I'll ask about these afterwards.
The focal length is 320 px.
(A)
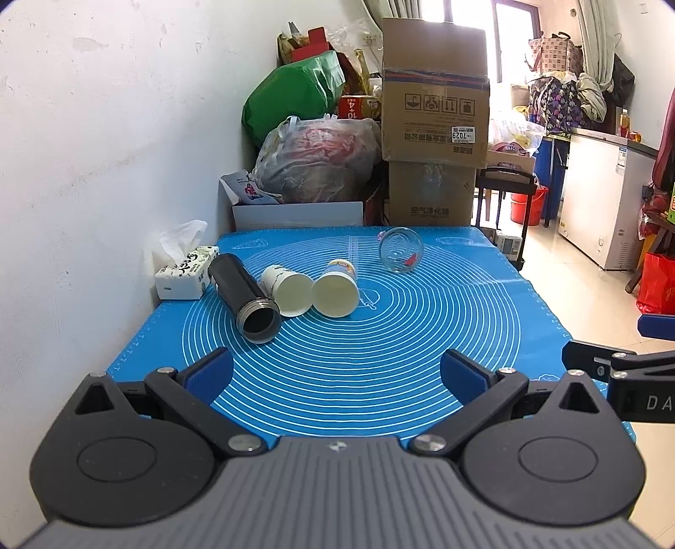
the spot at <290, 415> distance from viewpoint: 0.32 m
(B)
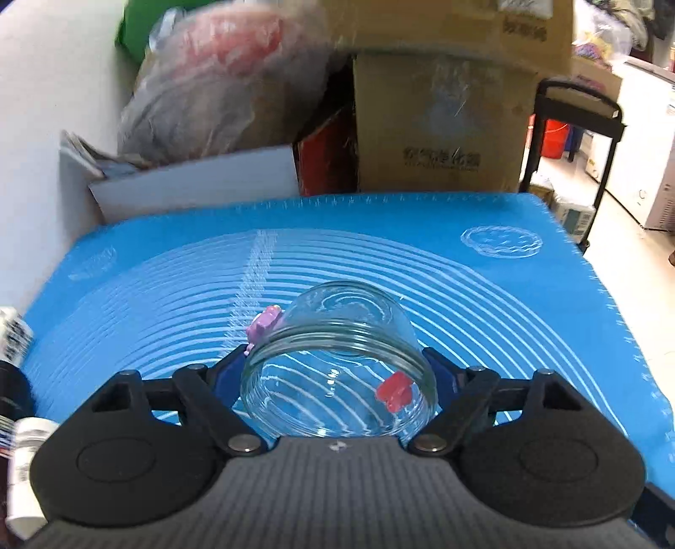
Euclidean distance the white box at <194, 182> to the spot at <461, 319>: 0.35 m
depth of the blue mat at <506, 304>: 0.23 m
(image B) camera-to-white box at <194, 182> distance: 0.37 m
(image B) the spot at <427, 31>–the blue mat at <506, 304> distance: 0.26 m
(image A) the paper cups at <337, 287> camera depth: 0.46 m
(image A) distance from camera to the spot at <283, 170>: 0.85 m
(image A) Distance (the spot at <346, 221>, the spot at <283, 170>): 0.24 m
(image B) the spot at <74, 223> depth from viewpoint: 0.38 m
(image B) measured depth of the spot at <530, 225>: 0.31 m
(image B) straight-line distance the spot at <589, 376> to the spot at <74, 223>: 0.68 m
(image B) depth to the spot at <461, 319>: 0.23 m
